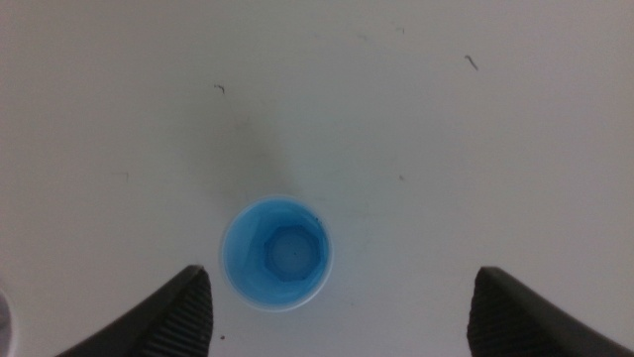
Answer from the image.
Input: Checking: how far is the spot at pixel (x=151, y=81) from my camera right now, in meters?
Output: 0.390
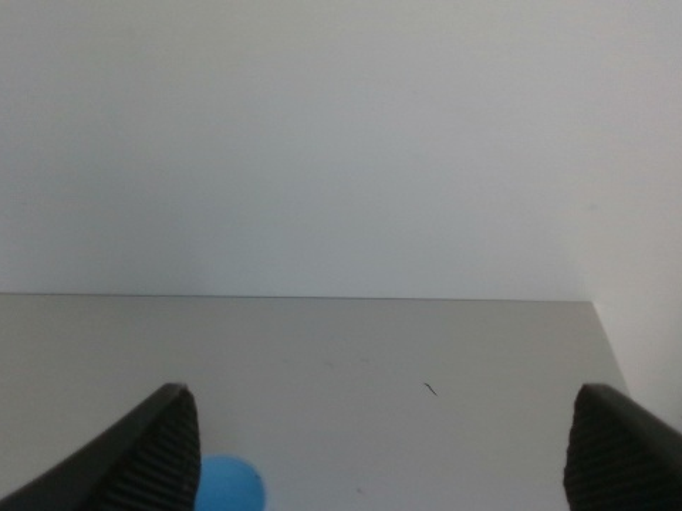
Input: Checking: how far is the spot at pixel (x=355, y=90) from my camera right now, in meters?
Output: 0.518
